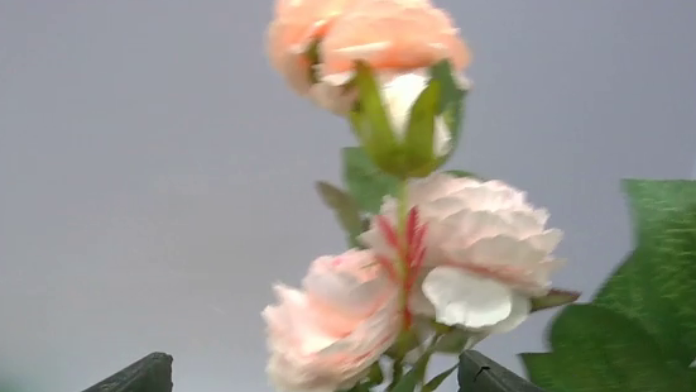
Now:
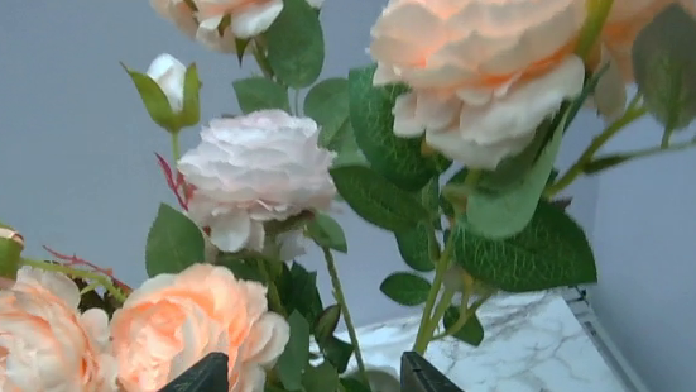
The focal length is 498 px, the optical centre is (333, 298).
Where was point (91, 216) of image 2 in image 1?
[88, 247]
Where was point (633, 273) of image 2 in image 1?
out of view
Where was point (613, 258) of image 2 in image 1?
out of view
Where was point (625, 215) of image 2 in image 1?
hidden
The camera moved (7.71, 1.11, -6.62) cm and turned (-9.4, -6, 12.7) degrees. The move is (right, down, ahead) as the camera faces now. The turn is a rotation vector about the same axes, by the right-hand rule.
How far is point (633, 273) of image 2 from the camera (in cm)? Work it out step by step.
Match in image 1: out of view, so can't triangulate
Depth ≈ 59.7 cm
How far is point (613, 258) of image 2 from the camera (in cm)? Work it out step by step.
Match in image 1: out of view, so can't triangulate
Depth ≈ 63.8 cm
